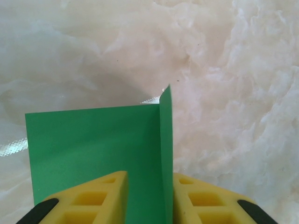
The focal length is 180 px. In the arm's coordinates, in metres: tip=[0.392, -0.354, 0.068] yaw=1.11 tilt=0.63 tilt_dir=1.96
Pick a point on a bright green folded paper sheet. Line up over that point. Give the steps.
Bright green folded paper sheet: pixel (93, 140)
Where the gripper would land: (119, 159)
Gap right in the picture ~ -0.019 m
Gap up in the picture ~ 0.015 m
Picture right, in the arm's axes = (cos(yaw), sin(yaw)) = (cos(1.11), sin(1.11)) = (0.445, 0.896)
Picture up, in the arm's axes = (-sin(yaw), cos(yaw)) = (-0.896, 0.445)
Move = gap right * picture right + gap up * picture up = -0.019 * (0.445, 0.896) + 0.015 * (-0.896, 0.445) = (-0.022, -0.010) m
New position = tip + move = (0.392, -0.354) + (-0.022, -0.010) = (0.370, -0.364) m
Length of the move = sqrt((-0.022)**2 + (-0.010)**2) = 0.024 m
Lined up before the move (within 0.02 m)? 0.024 >= 0.02, so no
